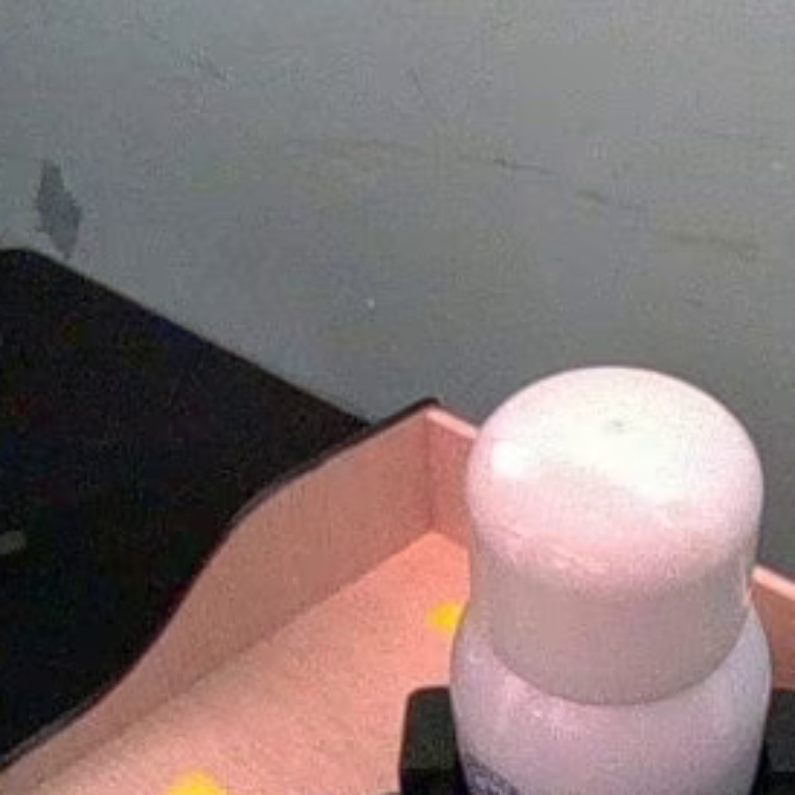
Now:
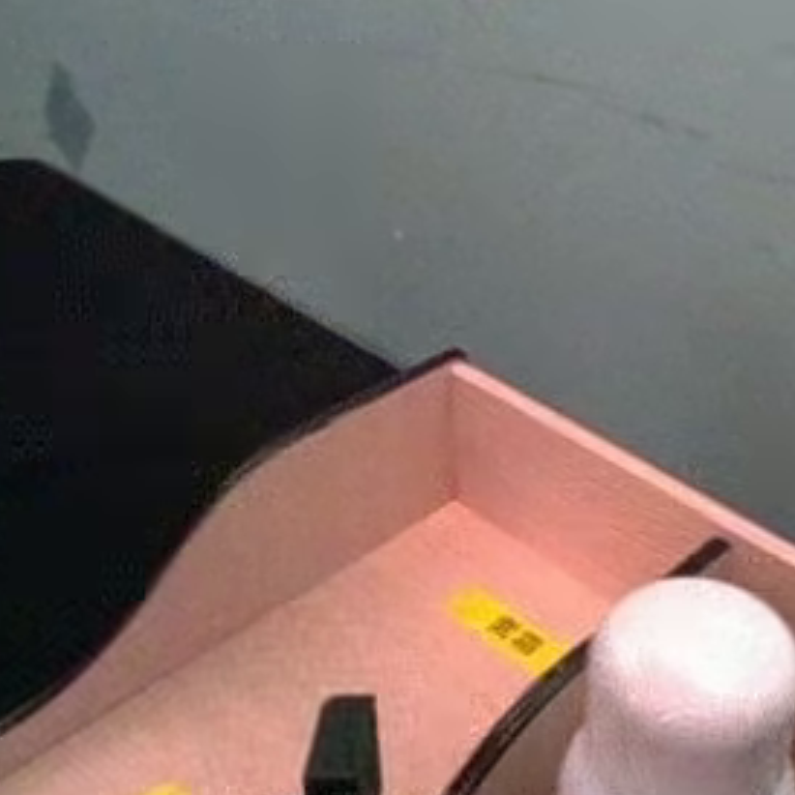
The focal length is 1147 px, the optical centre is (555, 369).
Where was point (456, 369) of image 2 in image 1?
[432, 415]
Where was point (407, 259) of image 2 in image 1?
[379, 326]
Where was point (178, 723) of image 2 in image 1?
[201, 727]
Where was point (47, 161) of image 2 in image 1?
[37, 249]
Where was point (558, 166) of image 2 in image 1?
[511, 237]
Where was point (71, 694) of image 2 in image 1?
[109, 704]
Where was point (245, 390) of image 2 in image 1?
[235, 451]
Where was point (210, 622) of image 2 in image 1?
[224, 641]
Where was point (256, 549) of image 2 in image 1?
[262, 576]
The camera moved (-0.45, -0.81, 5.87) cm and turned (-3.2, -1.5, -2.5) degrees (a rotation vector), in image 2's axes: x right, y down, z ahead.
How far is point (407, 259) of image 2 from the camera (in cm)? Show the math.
In image 1: (379, 326)
Lens distortion: small
With the camera's turn undone = (379, 326) rotated by (3.2, 1.5, 2.5) degrees = (412, 255)
Parallax in x = 412 - 407 = 5 px, too small to triangulate
Depth ≈ 56.3 cm
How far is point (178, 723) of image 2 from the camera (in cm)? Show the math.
In image 1: (201, 727)
Lens distortion: small
With the camera's turn undone = (201, 727) rotated by (3.2, 1.5, 2.5) degrees = (225, 641)
Parallax in y = 641 - 723 = -82 px
Pixels from centre = 641 - 369 = 272 px
Depth = (focal length · move down - pixels from centre · move ahead) / parallax = (1147 · (-0.81) - 272 · 5.87) / (-82) = (-929.07 - 1596.64) / (-82) = -2525.71 / (-82) = 30.8 cm
